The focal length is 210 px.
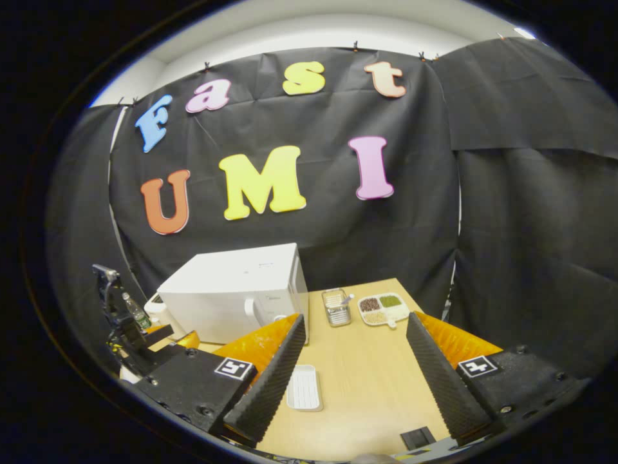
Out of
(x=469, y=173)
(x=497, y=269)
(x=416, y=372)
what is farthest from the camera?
(x=469, y=173)

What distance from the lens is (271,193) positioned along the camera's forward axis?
860mm

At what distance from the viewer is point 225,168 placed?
0.82m

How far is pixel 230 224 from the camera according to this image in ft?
2.83

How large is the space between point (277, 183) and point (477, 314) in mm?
1183

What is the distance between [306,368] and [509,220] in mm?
892

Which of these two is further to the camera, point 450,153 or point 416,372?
point 450,153

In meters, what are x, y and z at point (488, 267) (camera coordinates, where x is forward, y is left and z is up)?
(0.627, -0.764, -0.176)

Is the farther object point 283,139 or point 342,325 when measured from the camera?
point 283,139

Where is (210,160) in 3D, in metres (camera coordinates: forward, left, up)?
(0.792, 0.453, 0.351)

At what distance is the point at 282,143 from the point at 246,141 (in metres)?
0.16

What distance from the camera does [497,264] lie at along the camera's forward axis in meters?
0.57

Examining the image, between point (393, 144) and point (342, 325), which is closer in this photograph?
point (342, 325)

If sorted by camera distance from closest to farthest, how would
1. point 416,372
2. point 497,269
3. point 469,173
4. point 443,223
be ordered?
point 416,372 → point 497,269 → point 469,173 → point 443,223

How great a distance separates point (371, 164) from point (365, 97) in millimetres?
386

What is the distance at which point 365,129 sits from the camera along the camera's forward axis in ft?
2.53

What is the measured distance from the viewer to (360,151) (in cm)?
78.8

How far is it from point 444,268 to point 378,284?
1.435 feet

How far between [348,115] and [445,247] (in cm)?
85.7

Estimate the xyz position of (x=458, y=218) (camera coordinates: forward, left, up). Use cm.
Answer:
(81.3, -72.1, 8.0)

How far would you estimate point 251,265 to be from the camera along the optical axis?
613 mm

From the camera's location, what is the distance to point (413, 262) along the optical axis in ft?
2.93

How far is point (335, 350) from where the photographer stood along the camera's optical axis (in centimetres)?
48.1
